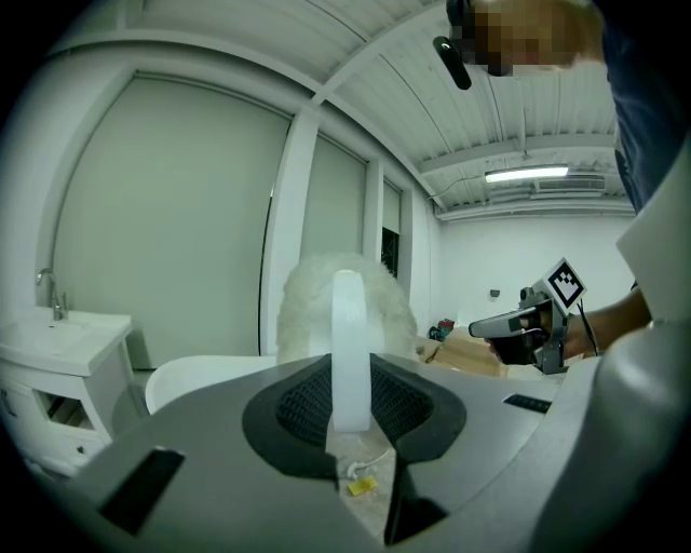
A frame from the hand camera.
I want to know how far point 446,185 is from the camera.
approx. 2.27 meters
Tell me how far it is between point 446,185 and point 236,336.
approx. 3.35 meters
Ranking point 456,219 and point 275,299 by distance from the camera, which comes out farther?
point 456,219
is point 483,292 closer than 1.6 meters to the camera
nope
Quick one: depth of point 216,197?
approx. 0.77 meters
Tell me if point 417,216 is beyond 3.1 meters from the camera.
nope
